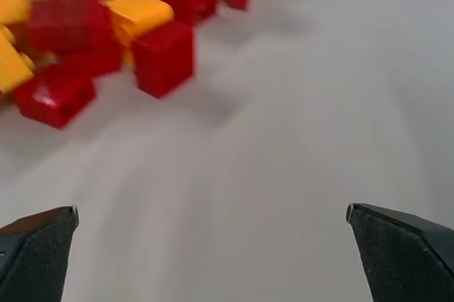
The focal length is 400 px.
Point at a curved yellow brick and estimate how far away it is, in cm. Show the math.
Pixel: (137, 15)
Endpoints: (113, 24), (164, 2)
Size in pixels = √((164 − 113)² + (24 − 2)²) = 56 px
Physical size ≈ 3.2 cm
Depth = focal length × physical size ÷ size in pixels = 400 × 3.2 ÷ 56 = 22.9 cm
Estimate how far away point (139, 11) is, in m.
0.22
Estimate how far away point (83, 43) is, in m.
0.21
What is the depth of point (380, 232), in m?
0.09
